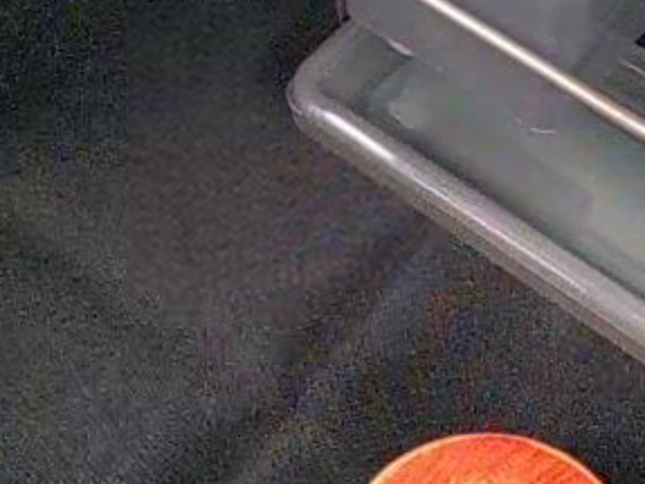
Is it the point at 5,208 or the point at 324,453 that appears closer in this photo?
the point at 324,453

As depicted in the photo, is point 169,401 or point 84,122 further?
point 84,122

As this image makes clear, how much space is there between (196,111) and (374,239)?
6.2 centimetres

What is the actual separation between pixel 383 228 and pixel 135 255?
0.209 ft

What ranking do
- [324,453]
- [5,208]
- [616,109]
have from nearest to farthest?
[616,109] < [324,453] < [5,208]

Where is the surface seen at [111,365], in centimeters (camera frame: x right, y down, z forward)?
(-5.1, 3.0, 22.3)

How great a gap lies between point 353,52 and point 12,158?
0.318ft

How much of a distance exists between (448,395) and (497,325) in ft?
0.07

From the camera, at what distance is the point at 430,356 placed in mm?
212

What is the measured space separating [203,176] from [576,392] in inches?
4.35

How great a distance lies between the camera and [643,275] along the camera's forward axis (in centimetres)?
20.7

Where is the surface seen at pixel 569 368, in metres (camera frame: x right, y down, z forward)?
(0.059, 0.030, 0.206)

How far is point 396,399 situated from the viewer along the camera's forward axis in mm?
209

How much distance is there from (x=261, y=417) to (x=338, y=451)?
20mm

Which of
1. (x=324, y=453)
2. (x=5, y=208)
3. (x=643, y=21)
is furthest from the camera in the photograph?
(x=5, y=208)

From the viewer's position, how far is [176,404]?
21.7 centimetres

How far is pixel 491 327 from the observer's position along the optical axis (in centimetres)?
21.2

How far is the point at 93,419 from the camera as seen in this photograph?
0.22 metres

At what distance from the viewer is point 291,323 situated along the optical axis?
0.22 m

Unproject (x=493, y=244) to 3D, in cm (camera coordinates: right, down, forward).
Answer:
(4.1, 0.1, 21.1)

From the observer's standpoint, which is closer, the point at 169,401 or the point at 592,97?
the point at 592,97

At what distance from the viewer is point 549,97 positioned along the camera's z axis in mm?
172

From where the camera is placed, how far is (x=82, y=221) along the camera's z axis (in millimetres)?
238
